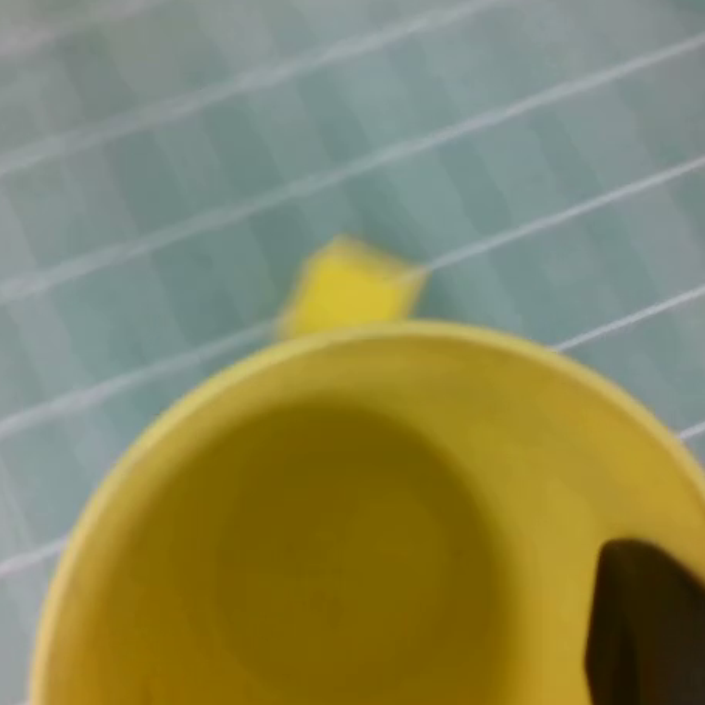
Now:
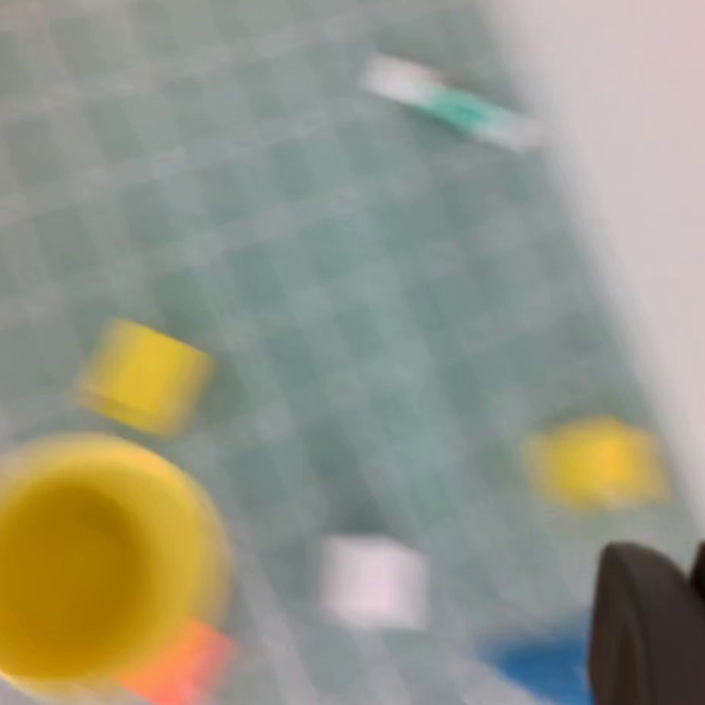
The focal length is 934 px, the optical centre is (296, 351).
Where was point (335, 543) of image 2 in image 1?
hidden
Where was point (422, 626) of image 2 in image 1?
out of view
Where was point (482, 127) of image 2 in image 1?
out of view
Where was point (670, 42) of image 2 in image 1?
out of view
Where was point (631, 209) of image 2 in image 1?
out of view
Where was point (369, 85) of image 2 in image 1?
out of view
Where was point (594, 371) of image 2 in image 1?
out of view
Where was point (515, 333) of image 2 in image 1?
out of view
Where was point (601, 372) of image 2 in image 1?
out of view
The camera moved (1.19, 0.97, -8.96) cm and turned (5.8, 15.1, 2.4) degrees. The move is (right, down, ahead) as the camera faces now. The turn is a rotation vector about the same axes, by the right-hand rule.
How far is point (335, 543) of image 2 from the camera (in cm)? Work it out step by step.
Same point in image 1: hidden, so can't triangulate
Depth by eye ≈ 45.1 cm
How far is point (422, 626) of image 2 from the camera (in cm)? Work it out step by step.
Same point in image 1: out of view, so can't triangulate
Depth by eye ≈ 46.9 cm
